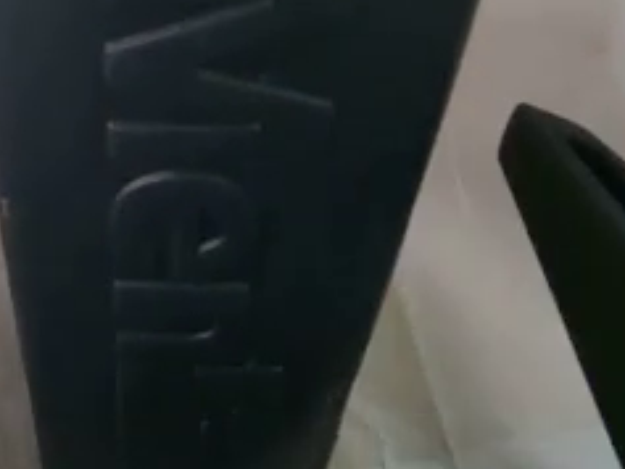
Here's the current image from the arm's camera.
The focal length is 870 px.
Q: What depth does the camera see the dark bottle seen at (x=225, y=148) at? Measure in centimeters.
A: 6.2 cm.
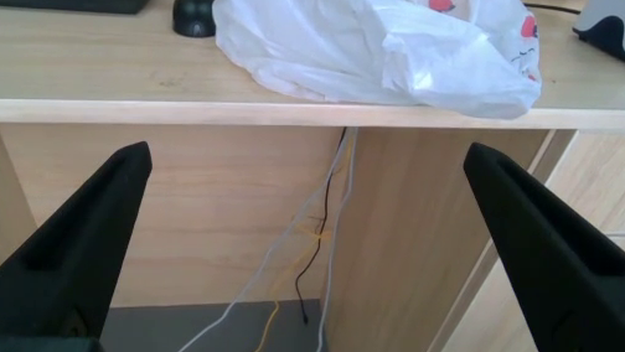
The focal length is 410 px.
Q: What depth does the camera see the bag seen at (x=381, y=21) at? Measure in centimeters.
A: 21.9 cm.
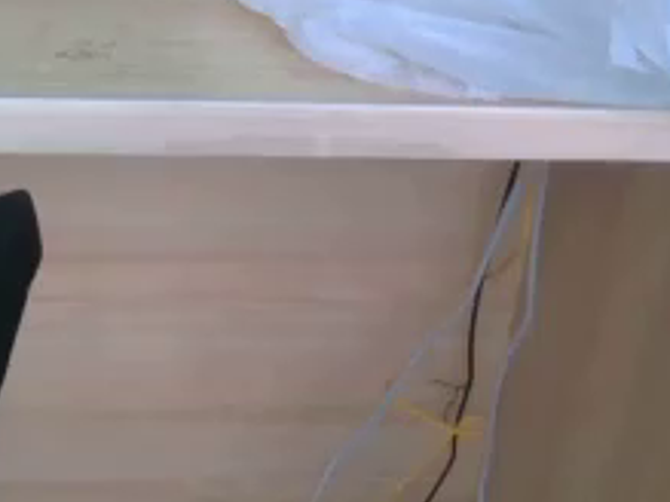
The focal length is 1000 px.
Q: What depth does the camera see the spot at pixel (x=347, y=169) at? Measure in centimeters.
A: 79.6 cm.
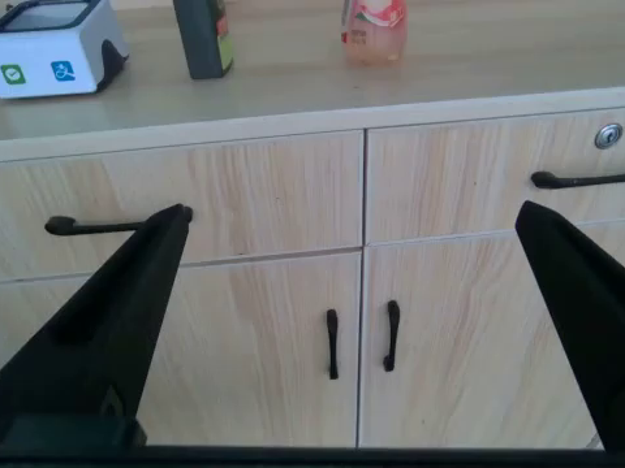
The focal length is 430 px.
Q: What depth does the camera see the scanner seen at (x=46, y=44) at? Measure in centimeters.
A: 38.2 cm.
